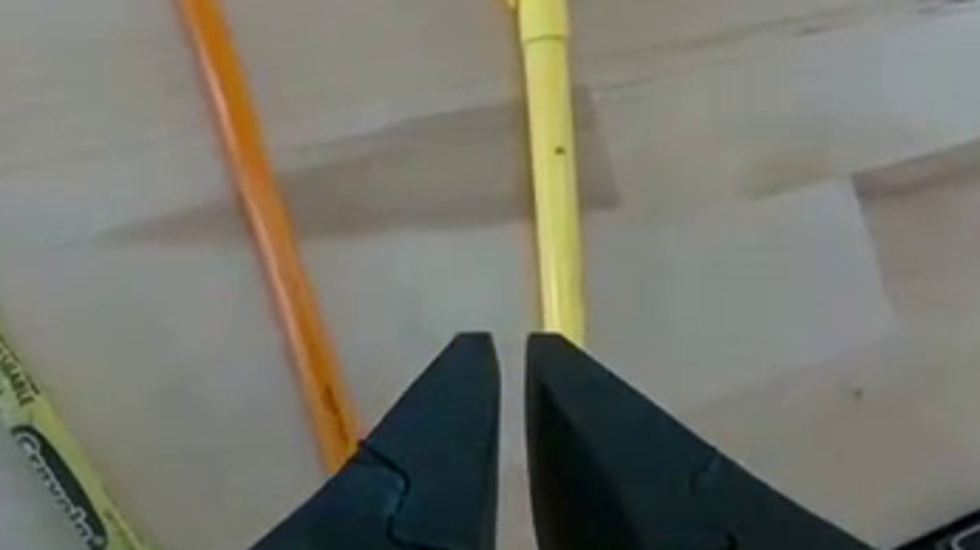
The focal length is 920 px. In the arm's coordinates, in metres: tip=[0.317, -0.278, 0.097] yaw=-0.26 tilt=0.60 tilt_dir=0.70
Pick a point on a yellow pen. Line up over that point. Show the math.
Yellow pen: pixel (533, 41)
Where the gripper would land: (326, 363)
Error right in the image: about 0.049 m
Error up in the image: about 0.076 m
Image right, in the arm's axes = (cos(yaw), sin(yaw)) = (cos(-0.26), sin(-0.26)) = (0.966, -0.257)
Image up, in the arm's axes = (-sin(yaw), cos(yaw)) = (0.257, 0.966)
Move = error right * image right + error up * image up = 0.049 * (0.966, -0.257) + 0.076 * (0.257, 0.966) = (0.067, 0.061) m
Goal = tip + move = (0.317, -0.278) + (0.067, 0.061) = (0.384, -0.217) m
Distance to move = sqrt(0.067^2 + 0.061^2) = 0.091 m
Lined up already (within 0.02 m)? 0.091 >= 0.02, so no
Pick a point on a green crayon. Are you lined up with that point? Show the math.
Green crayon: pixel (21, 398)
Where the gripper would land: (326, 363)
Error right in the image: about -0.061 m
Error up in the image: about -0.006 m
Image right, in the arm's axes = (cos(yaw), sin(yaw)) = (cos(-0.26), sin(-0.26)) = (0.966, -0.257)
Image up, in the arm's axes = (-sin(yaw), cos(yaw)) = (0.257, 0.966)
Move = error right * image right + error up * image up = -0.061 * (0.966, -0.257) + (-0.006) * (0.257, 0.966) = (-0.060, 0.010) m
Goal = tip + move = (0.317, -0.278) + (-0.060, 0.010) = (0.257, -0.268) m
Distance to move = sqrt((-0.060)^2 + 0.010^2) = 0.061 m
Lined up (within 0.02 m)? 0.061 >= 0.02, so no
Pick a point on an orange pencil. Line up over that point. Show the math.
Orange pencil: pixel (242, 143)
Where the gripper would land: (326, 363)
Error right in the image: about -0.019 m
Error up in the image: about 0.047 m
Image right, in the arm's axes = (cos(yaw), sin(yaw)) = (cos(-0.26), sin(-0.26)) = (0.966, -0.257)
Image up, in the arm's axes = (-sin(yaw), cos(yaw)) = (0.257, 0.966)
Move = error right * image right + error up * image up = -0.019 * (0.966, -0.257) + 0.047 * (0.257, 0.966) = (-0.006, 0.050) m
Goal = tip + move = (0.317, -0.278) + (-0.006, 0.050) = (0.311, -0.228) m
Distance to move = sqrt((-0.006)^2 + 0.050^2) = 0.050 m
Lined up already (within 0.02 m)? 0.050 >= 0.02, so no
